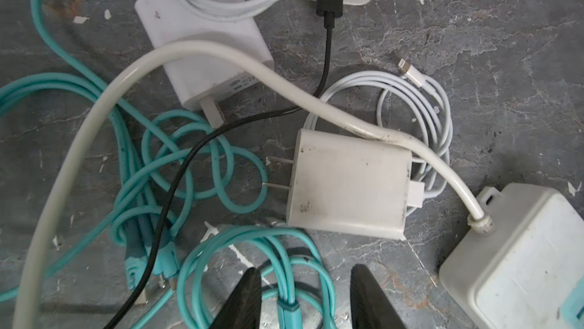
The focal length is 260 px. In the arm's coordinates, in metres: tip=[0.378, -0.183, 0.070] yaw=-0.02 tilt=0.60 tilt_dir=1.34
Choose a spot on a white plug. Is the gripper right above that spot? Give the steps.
White plug: at (350, 187)
Spot straight below the gripper: (292, 243)
Gap right in the image ~ 0.025 m
Gap up in the image ~ 0.033 m
Image right, in the arm's axes = (cos(yaw), sin(yaw)) = (cos(-0.02), sin(-0.02)) = (1.000, -0.020)
Image up, in the arm's axes = (-sin(yaw), cos(yaw)) = (0.020, 1.000)
Move = gap right * image right + gap up * image up = 0.025 * (1.000, -0.020) + 0.033 * (0.020, 1.000) = (0.026, 0.033) m
New position = tip + move = (0.378, -0.183) + (0.026, 0.033) = (0.404, -0.150) m
Length of the move = sqrt(0.026**2 + 0.033**2) = 0.042 m
Lined up (within 0.02 m)? 0.042 >= 0.02, so no
